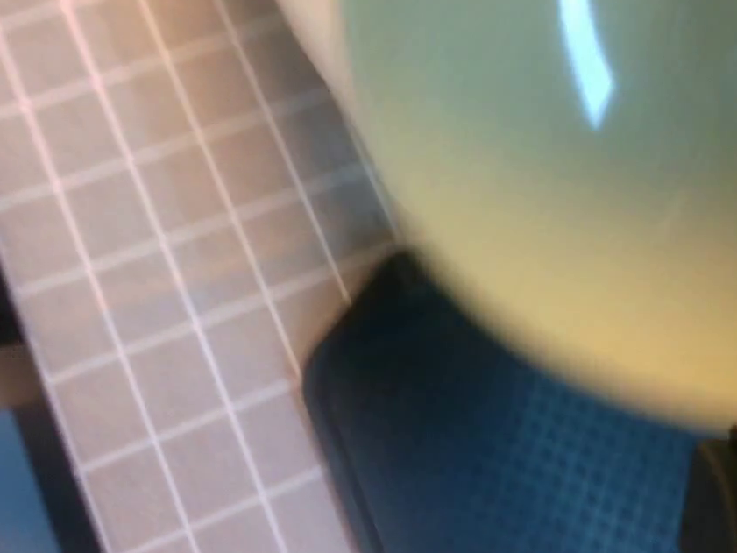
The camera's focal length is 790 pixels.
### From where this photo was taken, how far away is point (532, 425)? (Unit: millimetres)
Around 423 millimetres.

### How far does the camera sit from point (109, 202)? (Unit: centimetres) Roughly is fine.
Around 45 centimetres.

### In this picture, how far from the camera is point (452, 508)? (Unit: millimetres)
Around 415 millimetres.

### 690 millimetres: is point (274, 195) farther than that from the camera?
No.

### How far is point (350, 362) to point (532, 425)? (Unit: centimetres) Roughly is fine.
Around 10 centimetres.

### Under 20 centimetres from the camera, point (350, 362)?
No.

